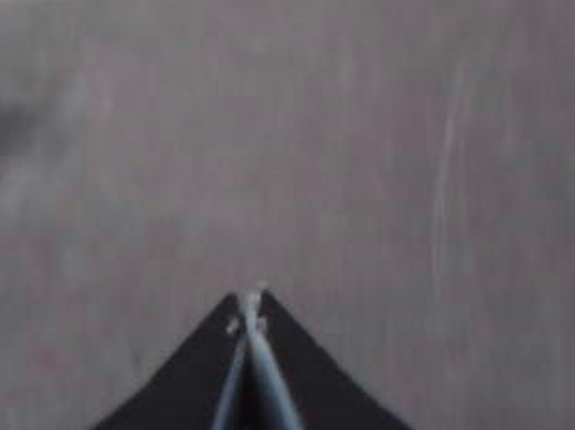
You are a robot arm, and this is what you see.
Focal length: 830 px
deeper of the surface at (203,371) and the surface at (503,62) - The surface at (503,62).
the surface at (123,227) z distance from camera - 407 mm.
the surface at (529,375) camera range - 299 mm.
range to the surface at (570,316) - 321 mm.
the surface at (269,130) depth value - 474 mm.
Distance (the surface at (529,375), the surface at (503,62)) - 259 mm.
